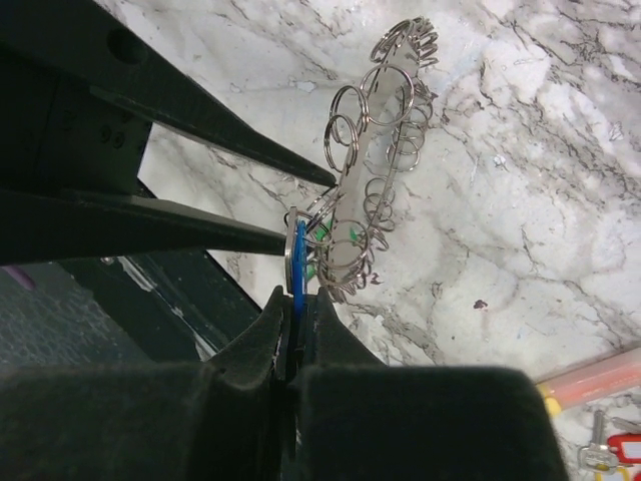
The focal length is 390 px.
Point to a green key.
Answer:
(321,233)

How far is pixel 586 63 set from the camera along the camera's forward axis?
235 mm

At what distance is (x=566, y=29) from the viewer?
233 millimetres

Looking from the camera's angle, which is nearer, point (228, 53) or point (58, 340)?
point (228, 53)

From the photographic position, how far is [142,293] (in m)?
0.36

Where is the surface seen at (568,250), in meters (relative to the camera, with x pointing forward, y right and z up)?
(0.266, 0.168, -0.005)

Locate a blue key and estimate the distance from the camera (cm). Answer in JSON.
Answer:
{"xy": [297, 274], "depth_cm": 12.4}

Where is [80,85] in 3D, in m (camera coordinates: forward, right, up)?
(0.095, -0.060, 0.039)

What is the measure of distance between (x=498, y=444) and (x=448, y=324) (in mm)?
288

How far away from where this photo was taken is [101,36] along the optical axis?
3.65 inches

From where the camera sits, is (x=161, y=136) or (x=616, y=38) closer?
(x=616, y=38)

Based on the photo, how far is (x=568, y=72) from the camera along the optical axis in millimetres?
239

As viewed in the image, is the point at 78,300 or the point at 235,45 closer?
the point at 235,45

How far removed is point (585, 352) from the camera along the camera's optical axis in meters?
0.28

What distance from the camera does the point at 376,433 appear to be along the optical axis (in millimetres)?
29

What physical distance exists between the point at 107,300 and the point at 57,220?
1.022ft

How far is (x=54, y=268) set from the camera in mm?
375

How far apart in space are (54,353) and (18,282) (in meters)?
0.08

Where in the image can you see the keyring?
(373, 191)

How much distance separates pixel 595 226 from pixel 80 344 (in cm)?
46.3
